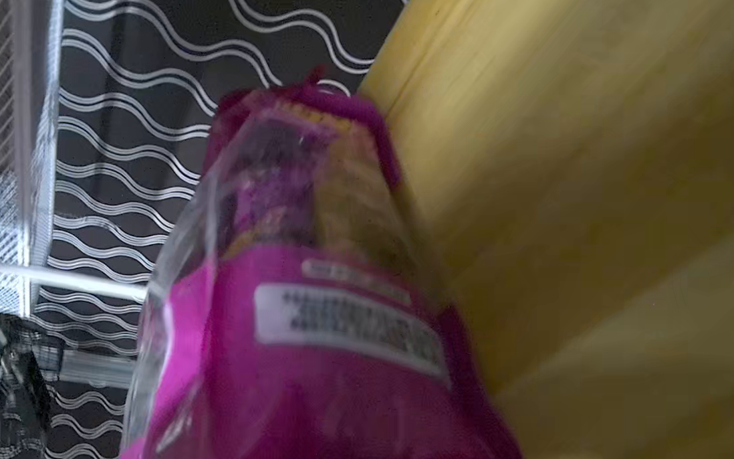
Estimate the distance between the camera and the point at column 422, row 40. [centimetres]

17 cm

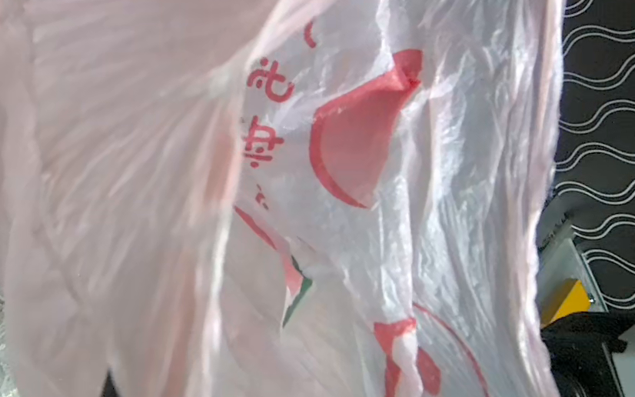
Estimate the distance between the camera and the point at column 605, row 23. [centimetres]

65 cm

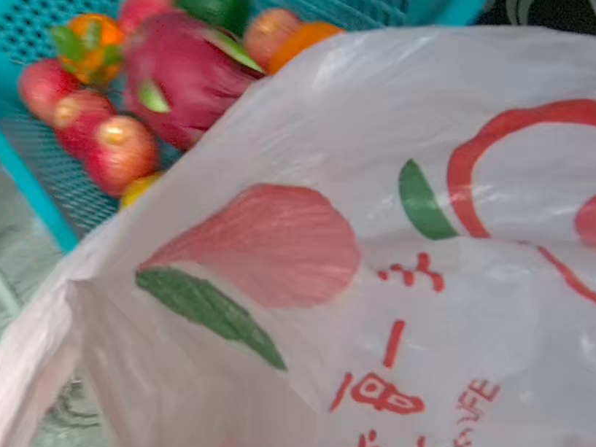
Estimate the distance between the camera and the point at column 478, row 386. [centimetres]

19 cm

